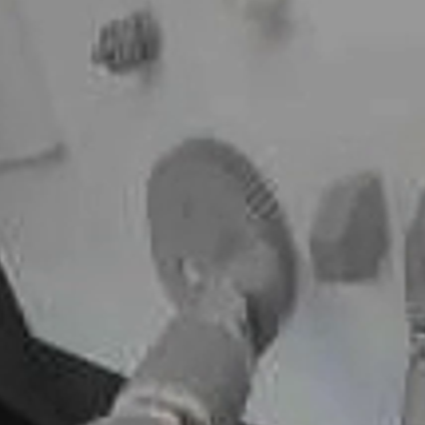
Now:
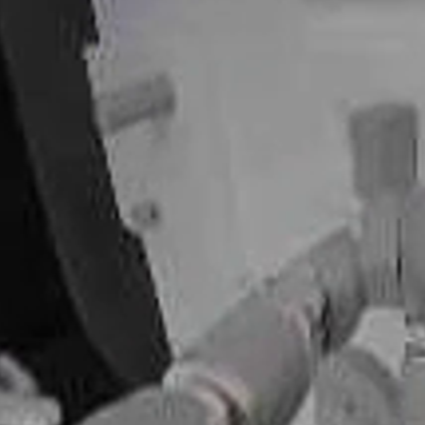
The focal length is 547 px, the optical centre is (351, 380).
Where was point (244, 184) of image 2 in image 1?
[35, 21]
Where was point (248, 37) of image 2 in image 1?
out of view
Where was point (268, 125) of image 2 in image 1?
out of view
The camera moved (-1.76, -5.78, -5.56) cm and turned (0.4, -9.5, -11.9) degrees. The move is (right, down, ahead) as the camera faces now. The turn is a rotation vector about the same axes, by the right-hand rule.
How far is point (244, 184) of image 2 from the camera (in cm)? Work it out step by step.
Same point in image 1: (35, 21)
Lens distortion: too large to triangulate
Estimated depth: about 24.8 cm
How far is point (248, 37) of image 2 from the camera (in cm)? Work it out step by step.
Same point in image 1: out of view, so can't triangulate
Estimated depth: about 20.2 cm
